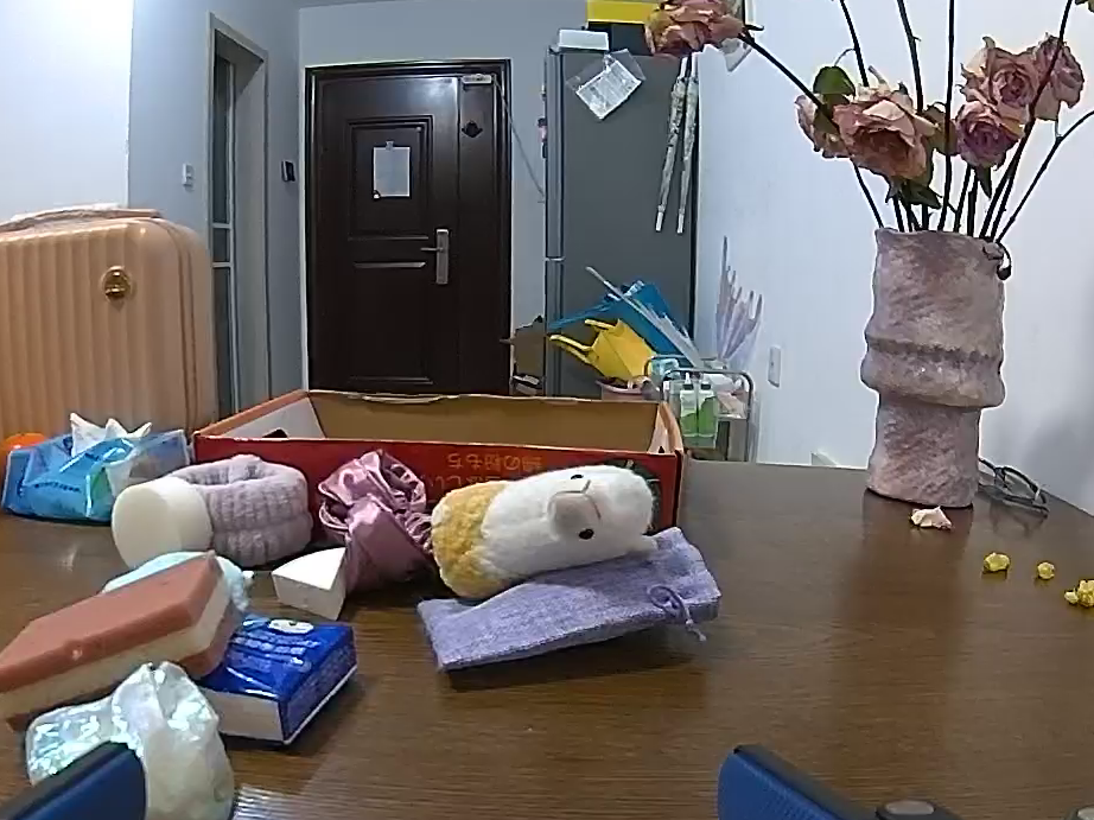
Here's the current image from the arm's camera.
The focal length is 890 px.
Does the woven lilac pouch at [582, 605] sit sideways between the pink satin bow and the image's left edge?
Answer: No.
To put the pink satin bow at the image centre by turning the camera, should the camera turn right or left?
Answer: Left.
